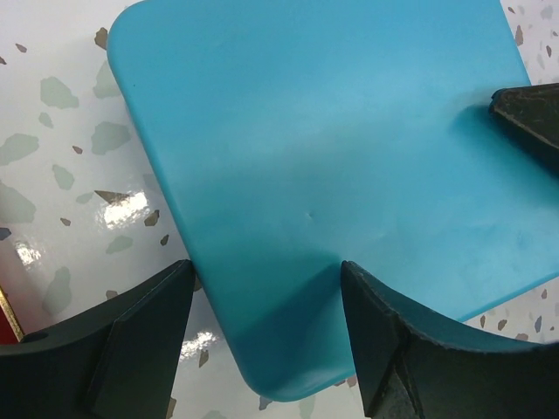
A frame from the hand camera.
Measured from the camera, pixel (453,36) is 16 cm away.
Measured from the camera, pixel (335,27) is 15 cm away.
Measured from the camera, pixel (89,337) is 7 cm away.
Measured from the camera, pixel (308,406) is 22 cm away.
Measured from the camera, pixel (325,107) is 15 cm away.
